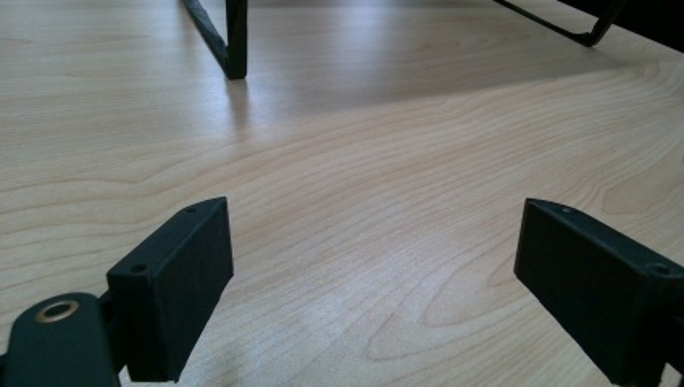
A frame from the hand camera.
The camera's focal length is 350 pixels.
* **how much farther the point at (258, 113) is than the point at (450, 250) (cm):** 6.6
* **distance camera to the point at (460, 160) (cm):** 25.2
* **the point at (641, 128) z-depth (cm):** 33.8
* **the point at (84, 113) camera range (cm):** 22.3
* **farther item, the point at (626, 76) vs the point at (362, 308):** point at (626, 76)
